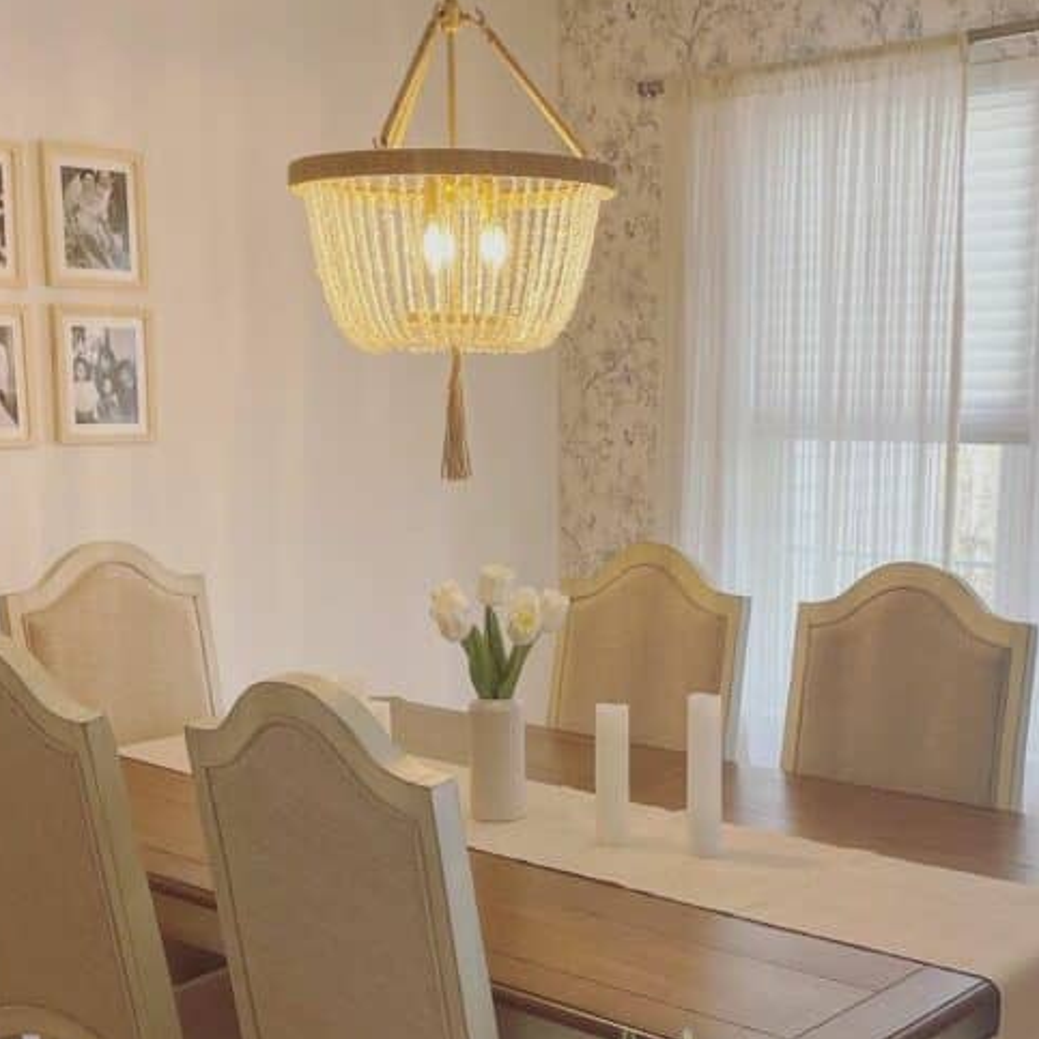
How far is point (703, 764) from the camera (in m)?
2.367
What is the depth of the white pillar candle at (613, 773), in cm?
242.0
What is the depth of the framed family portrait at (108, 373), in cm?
359.6
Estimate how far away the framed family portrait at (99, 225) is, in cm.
353.7
